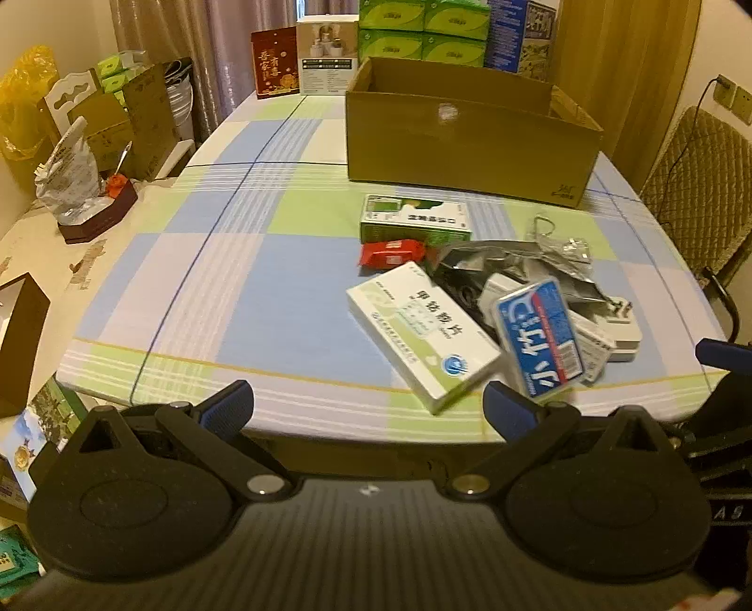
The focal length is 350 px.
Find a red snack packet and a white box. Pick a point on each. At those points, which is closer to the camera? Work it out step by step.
Red snack packet: at (385, 255), depth ≈ 32.2 cm
White box: at (426, 336), depth ≈ 25.8 cm
Comparison: 25.8 < 32.2
Closer to the camera: white box
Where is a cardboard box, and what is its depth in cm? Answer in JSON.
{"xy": [434, 124], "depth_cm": 36.2}
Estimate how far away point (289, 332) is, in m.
0.29
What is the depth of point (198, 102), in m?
1.38
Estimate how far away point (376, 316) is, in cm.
26.9
